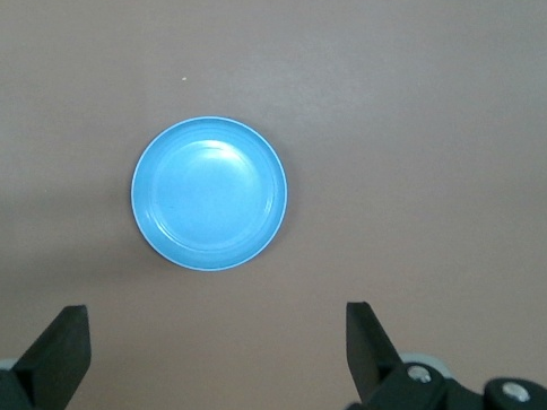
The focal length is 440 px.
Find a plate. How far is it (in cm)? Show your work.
Position in the image: (210, 181)
Edge pixels: (131, 193), (286, 193)
Span in the image = 286 − 131 = 155 px
Physical span ≈ 19.7 cm
Distance = focal length × physical span ÷ span in the image = 440 × 19.7 ÷ 155 = 55.9 cm
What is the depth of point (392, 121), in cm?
58.9
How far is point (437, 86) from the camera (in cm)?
59.0
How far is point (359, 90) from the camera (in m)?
0.585
